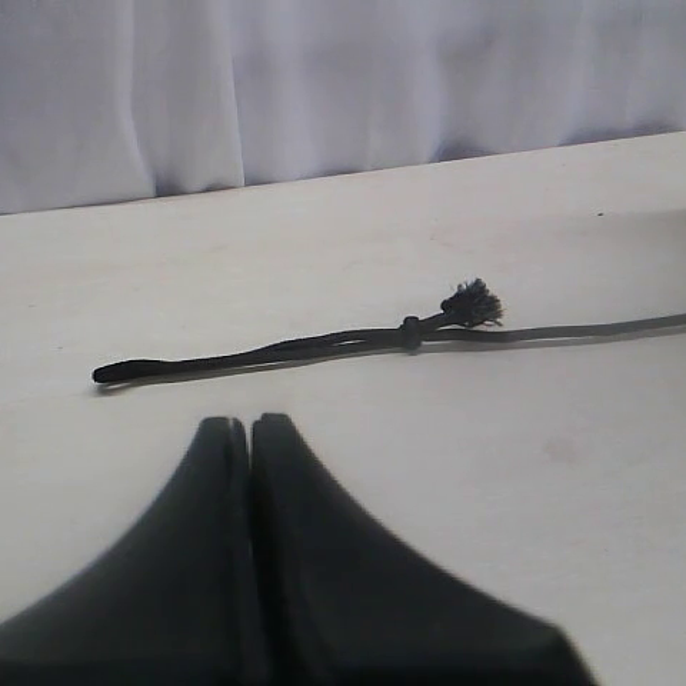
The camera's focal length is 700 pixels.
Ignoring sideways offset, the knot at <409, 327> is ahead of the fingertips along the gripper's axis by 32.3 centimeters.
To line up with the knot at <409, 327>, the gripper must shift right.
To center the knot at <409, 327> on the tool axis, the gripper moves 10.6 centimeters to the right and 9.9 centimeters down.
